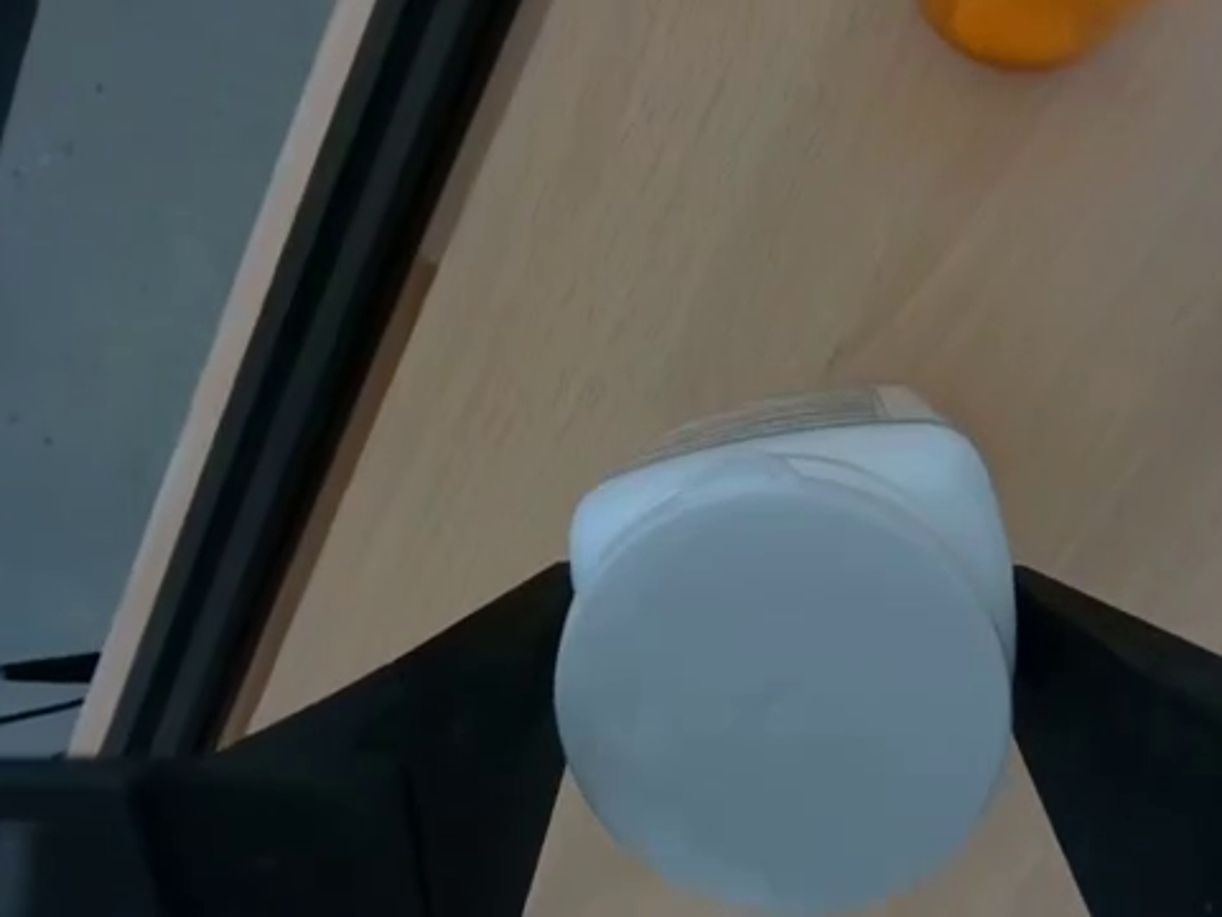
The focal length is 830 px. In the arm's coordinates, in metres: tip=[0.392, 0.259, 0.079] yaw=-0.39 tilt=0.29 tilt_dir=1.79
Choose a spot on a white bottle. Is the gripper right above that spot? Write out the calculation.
White bottle: at (787, 650)
Going straight down, the gripper lands at: (804, 610)
Offset right in the image: about 0.001 m
Offset up in the image: about 0.008 m (measured in the arm's xy plane; from this camera angle, the point appears below the landing spot)
Image right, in the arm's axes = (cos(yaw), sin(yaw)) = (cos(-0.39), sin(-0.39)) = (0.925, -0.380)
Image up, in the arm's axes = (-sin(yaw), cos(yaw)) = (0.380, 0.925)
Move = offset right * image right + offset up * image up = 0.001 * (0.925, -0.380) + 0.008 * (0.380, 0.925) = (0.004, 0.007) m
Target = tip + move = (0.392, 0.259) + (0.004, 0.007) = (0.396, 0.266) m
Distance to move = sqrt(0.004^2 + 0.007^2) = 0.008 m
Lined up (within 0.02 m)? 0.008 < 0.02, so yes
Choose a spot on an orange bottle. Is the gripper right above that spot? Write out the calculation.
Orange bottle: at (1032, 39)
Going straight down, the gripper lands at: (804, 610)
Offset right in the image: about 0.031 m
Offset up in the image: about 0.082 m
Image right, in the arm's axes = (cos(yaw), sin(yaw)) = (cos(-0.39), sin(-0.39)) = (0.925, -0.380)
Image up, in the arm's axes = (-sin(yaw), cos(yaw)) = (0.380, 0.925)
Move = offset right * image right + offset up * image up = 0.031 * (0.925, -0.380) + 0.082 * (0.380, 0.925) = (0.060, 0.064) m
Target = tip + move = (0.392, 0.259) + (0.060, 0.064) = (0.452, 0.323) m
Distance to move = sqrt(0.060^2 + 0.064^2) = 0.088 m
Lined up (within 0.02 m)? 0.088 >= 0.02, so no
